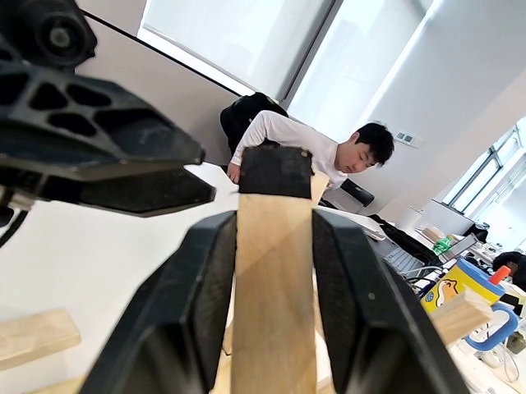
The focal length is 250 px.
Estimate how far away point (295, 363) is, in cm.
8.1
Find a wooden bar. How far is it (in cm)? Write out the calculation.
Location: (275, 287)
Endpoints: (236, 268), (311, 272)
Size in the image = sqrt((311 - 236)**2 + (272 - 268)**2) = 75 px
Physical size ~ 2.7 cm
Depth = focal length * physical size / size in the image = 250 * 2.7 / 75 = 9.0 cm
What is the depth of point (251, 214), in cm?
9.4
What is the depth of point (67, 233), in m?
0.34
